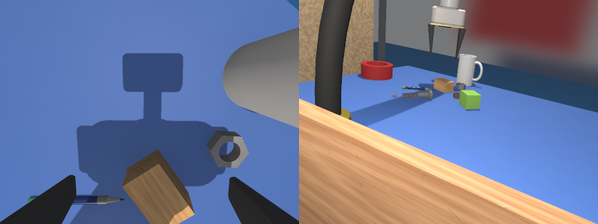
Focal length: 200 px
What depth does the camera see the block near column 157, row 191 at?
18.3 cm.

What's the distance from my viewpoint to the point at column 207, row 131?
20.8 cm.

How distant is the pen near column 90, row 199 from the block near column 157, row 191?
8.2 cm.

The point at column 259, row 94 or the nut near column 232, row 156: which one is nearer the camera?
The point at column 259, row 94.

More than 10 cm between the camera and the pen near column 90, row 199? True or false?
True.

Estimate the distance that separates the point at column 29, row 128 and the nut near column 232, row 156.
21.1 cm.

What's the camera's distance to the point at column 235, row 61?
17.5 cm.

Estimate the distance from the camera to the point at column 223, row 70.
19.7 cm.

